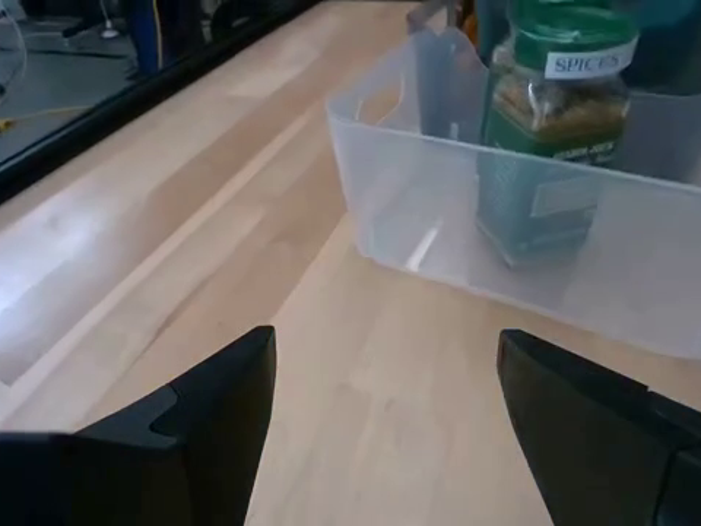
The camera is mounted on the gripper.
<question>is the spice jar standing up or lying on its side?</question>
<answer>the spice jar is standing upright.</answer>
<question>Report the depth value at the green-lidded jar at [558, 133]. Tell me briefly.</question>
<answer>Roughly 19.4 cm.</answer>
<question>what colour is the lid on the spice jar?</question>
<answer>green</answer>
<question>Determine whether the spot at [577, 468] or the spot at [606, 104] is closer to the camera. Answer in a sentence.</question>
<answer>The spot at [577, 468] is closer.</answer>
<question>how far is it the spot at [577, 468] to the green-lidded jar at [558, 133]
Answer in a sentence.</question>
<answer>It's about 15.2 cm.</answer>
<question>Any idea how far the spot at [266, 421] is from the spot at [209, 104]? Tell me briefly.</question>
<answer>~40.4 cm</answer>
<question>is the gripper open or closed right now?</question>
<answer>it's open</answer>
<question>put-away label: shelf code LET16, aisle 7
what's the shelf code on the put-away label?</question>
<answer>LET16</answer>
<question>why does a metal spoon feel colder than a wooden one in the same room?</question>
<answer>metal conducts heat away from your hand faster than wood does.</answer>
